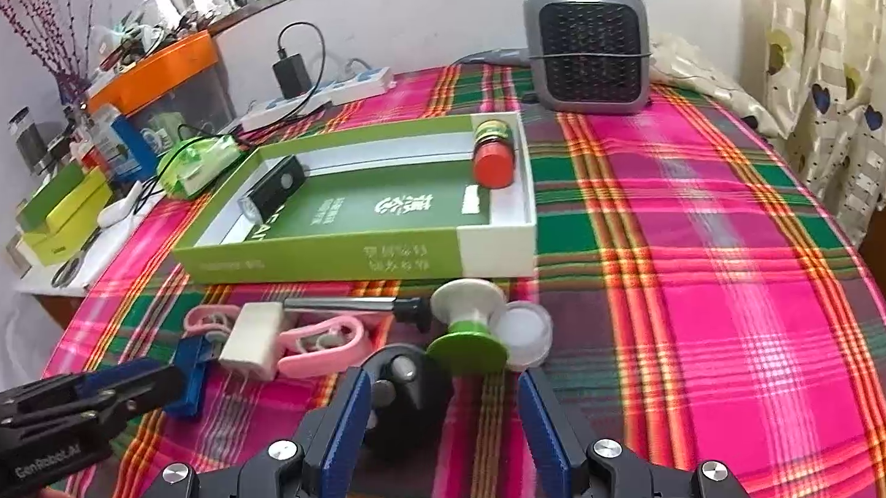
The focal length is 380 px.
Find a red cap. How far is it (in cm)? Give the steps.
Position in the image: (492, 159)
Endpoints: (473, 165), (514, 165)
Size in the image = 514 - 473 = 41 px
True size ≈ 2.7 cm
Depth = focal length * true size / size in the image = 380 * 2.7 / 41 = 25.0 cm
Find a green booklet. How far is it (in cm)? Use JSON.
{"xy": [411, 195], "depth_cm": 26.6}
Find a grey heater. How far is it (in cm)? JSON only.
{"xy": [588, 29], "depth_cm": 26.0}
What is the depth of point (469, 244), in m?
0.19
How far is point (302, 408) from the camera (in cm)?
16.7
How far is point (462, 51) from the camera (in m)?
0.53
